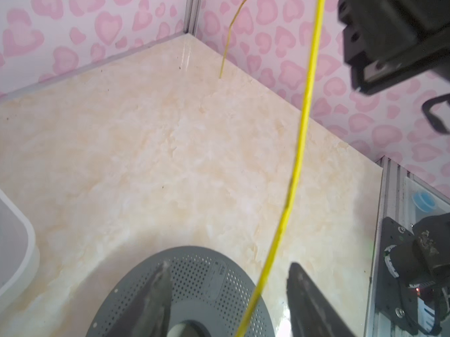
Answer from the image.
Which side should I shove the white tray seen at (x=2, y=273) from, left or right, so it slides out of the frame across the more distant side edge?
Left

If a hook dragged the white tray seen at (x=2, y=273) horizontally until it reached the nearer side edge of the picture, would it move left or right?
Left

